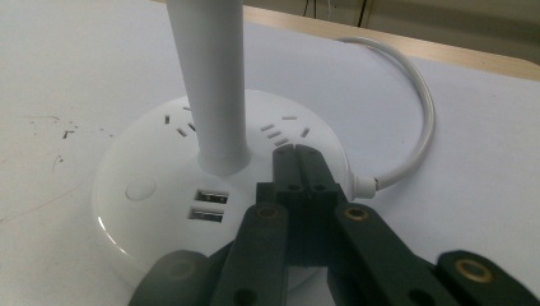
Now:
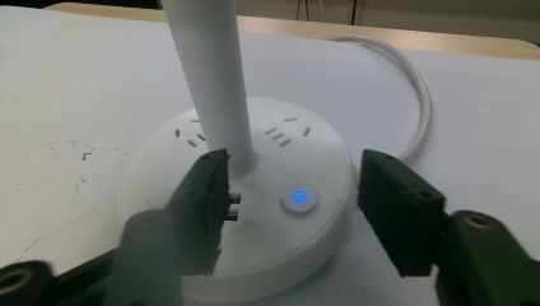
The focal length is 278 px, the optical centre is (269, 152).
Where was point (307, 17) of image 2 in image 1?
[314, 15]
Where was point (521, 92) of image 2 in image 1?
[526, 114]
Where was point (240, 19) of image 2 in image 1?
[246, 11]
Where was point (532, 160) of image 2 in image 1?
[534, 184]
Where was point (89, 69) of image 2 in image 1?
[82, 43]
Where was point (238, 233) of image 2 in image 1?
[221, 235]
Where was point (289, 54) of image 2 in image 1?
[294, 49]
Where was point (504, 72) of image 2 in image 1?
[511, 91]
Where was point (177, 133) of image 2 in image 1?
[167, 120]
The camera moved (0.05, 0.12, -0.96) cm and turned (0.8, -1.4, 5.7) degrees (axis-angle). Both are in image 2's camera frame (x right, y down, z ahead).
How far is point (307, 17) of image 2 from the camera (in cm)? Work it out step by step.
In image 1: (314, 15)
Lens distortion: small
With the camera's turn undone = (314, 15) rotated by (-0.8, 1.4, -5.7) degrees = (307, 15)
Parallax in y = 15 − 17 = -2 px, too small to triangulate
Depth ≈ 136.6 cm
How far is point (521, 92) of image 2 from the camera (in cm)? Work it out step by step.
In image 1: (526, 114)
Lens distortion: small
With the camera's turn undone = (526, 114) rotated by (-0.8, 1.4, -5.7) degrees = (533, 91)
Parallax in x = 533 − 521 = 12 px
Pixels from centre = 533 − 269 = 264 px
Depth = (focal length × move right − pixels from centre × move ahead) / parallax = (278 × 0.05 − 264 × (-0.96)) / 12 = (13.9 − (-253.44)) / 12 = 267.34 / 12 = 22.3 cm
